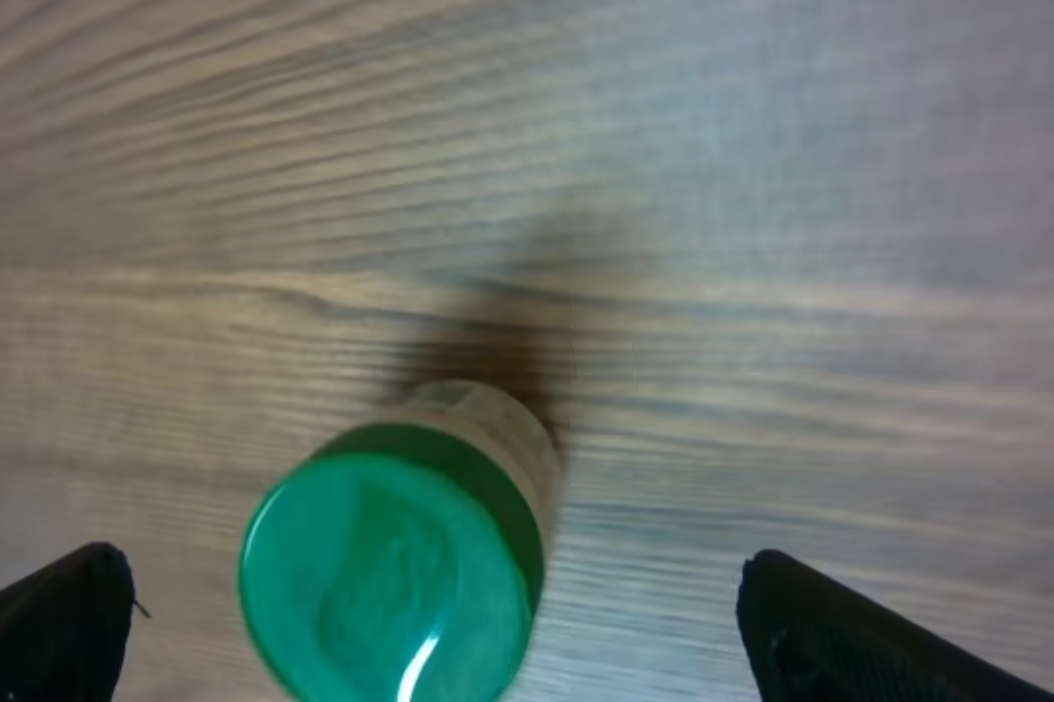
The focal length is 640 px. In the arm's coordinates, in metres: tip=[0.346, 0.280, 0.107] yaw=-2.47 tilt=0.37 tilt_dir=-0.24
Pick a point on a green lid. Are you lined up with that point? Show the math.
Green lid: at (390, 587)
Spot straight below the gripper: (481, 490)
Gap right in the image ~ -0.017 m
Gap up in the image ~ -0.018 m
Image right, in the arm's axes = (cos(yaw), sin(yaw)) = (cos(-2.47), sin(-2.47)) = (-0.783, -0.622)
Image up, in the arm's axes = (-sin(yaw), cos(yaw)) = (0.622, -0.783)
Move = gap right * image right + gap up * image up = -0.017 * (-0.783, -0.622) + (-0.018) * (0.622, -0.783) = (0.002, 0.025) m
Goal = tip + move = (0.346, 0.280) + (0.002, 0.025) = (0.348, 0.305) m
Distance to move = sqrt(0.002**2 + 0.025**2) = 0.025 m
Lined up (within 0.02 m)? 0.025 >= 0.02, so no
